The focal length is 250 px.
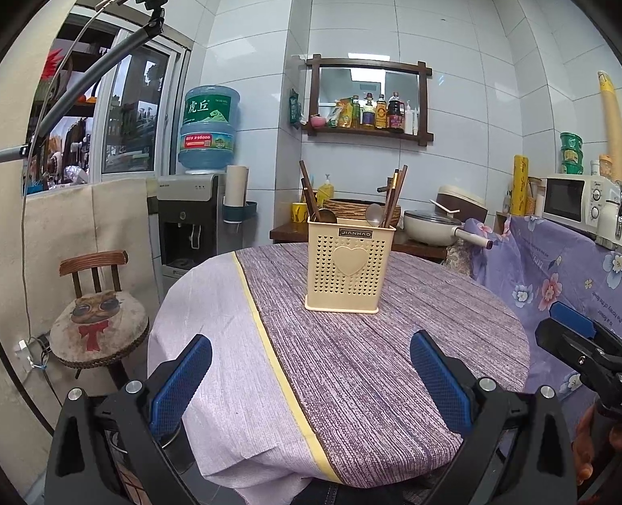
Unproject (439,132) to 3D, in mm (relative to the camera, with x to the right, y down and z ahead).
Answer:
(767, -729, 1204)

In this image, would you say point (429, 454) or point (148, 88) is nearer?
point (429, 454)

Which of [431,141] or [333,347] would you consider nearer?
[333,347]

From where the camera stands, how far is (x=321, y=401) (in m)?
0.226

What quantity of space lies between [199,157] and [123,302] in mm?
654

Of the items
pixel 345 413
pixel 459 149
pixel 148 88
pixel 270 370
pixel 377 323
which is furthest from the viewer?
pixel 459 149

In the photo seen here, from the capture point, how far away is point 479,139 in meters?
1.146

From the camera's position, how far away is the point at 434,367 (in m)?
0.081

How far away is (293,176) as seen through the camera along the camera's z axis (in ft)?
4.414

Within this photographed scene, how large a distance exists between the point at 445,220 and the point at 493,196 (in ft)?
2.178

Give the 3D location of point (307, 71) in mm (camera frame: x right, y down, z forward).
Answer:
(-21, -1149, 1258)

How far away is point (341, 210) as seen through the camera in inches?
41.38

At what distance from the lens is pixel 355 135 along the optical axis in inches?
52.15

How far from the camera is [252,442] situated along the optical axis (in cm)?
16.7

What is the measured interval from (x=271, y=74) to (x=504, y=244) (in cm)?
134.1

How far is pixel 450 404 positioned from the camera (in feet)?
0.210

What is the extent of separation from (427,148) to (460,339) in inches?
49.96
